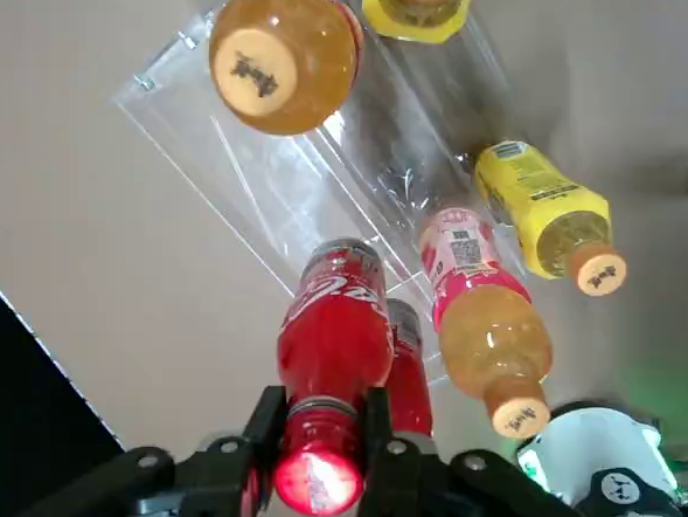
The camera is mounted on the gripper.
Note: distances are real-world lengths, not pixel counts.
1. Can you estimate how far point (63, 98) is from point (157, 268)? Roughly is fine. Don't use digits.
Twenty centimetres.
2. What's the spatial distance between point (236, 261) and point (667, 36)? Roughly is fine. Don't use digits.
Forty-eight centimetres.
3. Find which of point (667, 36) and point (236, 261) lies farther from the camera.
Point (236, 261).
4. How far does point (63, 98) lie from the point of view of this shot? Roughly is fine. Don't use digits.
Forty-five centimetres.
5. How far does point (14, 162) lie from the point of view of this shot? Roughly is fine. Don't use digits.
Forty-nine centimetres.
6. Could you estimate how far point (597, 304) is from the camera? Roughly is fine. Don't use digits.
Fifty-three centimetres.
7. how far is it point (196, 508) to point (597, 304)
Roughly is fine. Don't use digits.
Fifty-six centimetres.
